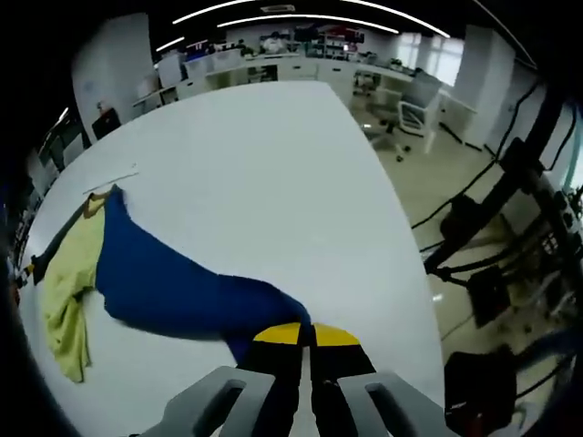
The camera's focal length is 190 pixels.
**Question:** From where the camera stands, is the blue sleeve near <173, 288> or the point at <288, 123> closer?
**Answer:** blue sleeve near <173, 288>

**Question:** Using depth, how far is the point at <455, 181> from the blue sleeve near <173, 288> in centimeters? Digits only.
**Answer:** 229.3

**Question:** I'm trying to tell which is farther from the camera, the point at <326, 217> or the point at <203, 359>.
**Answer:** point at <326, 217>

